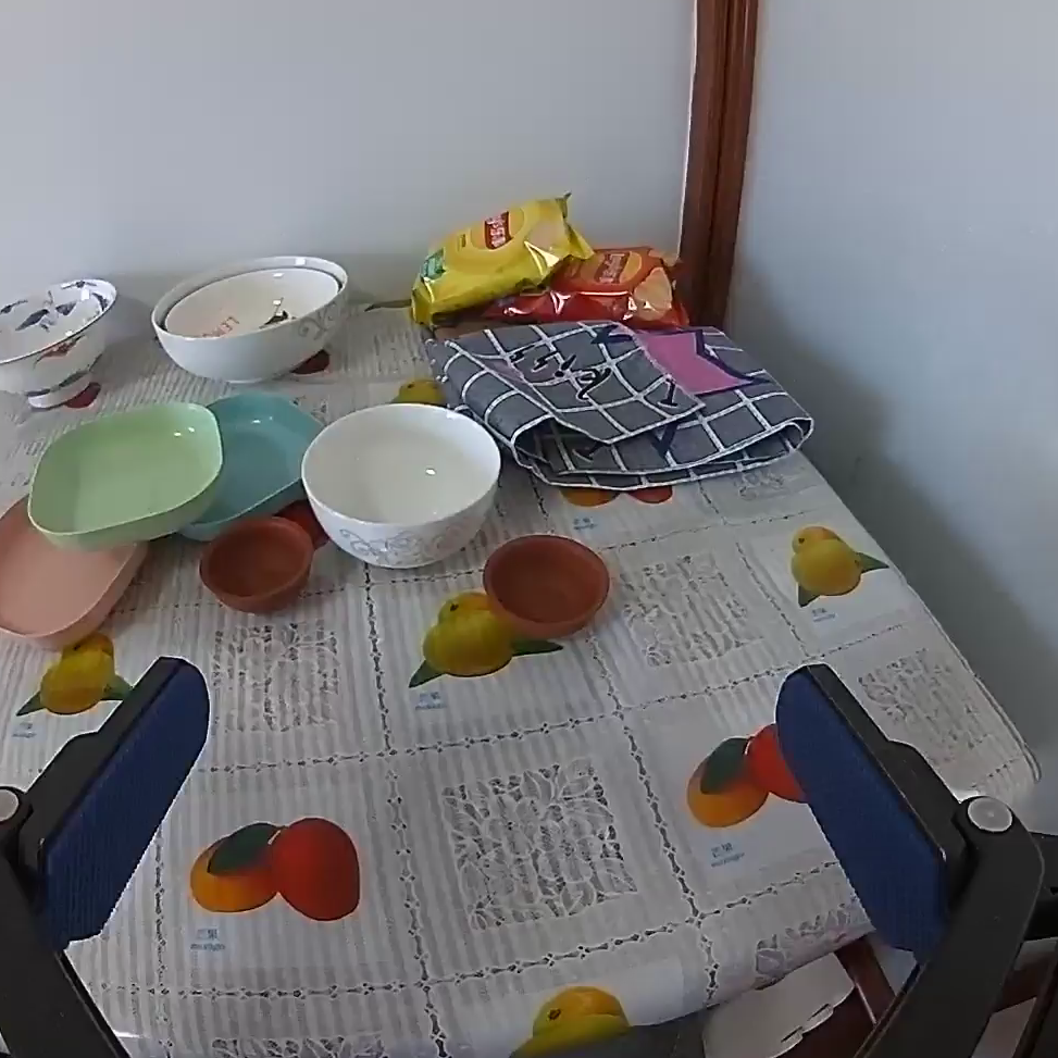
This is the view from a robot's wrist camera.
Q1. If the pink plate at 48,595 gets towed away from the middle of the image, which side goes last, left or right? Format: JSON
A1. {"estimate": "right"}

Q2. Would lifting the blue-and-white bowl at 30,330 straight up in the picture leave it on the left side of the image? Format: JSON
A2. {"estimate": "yes"}

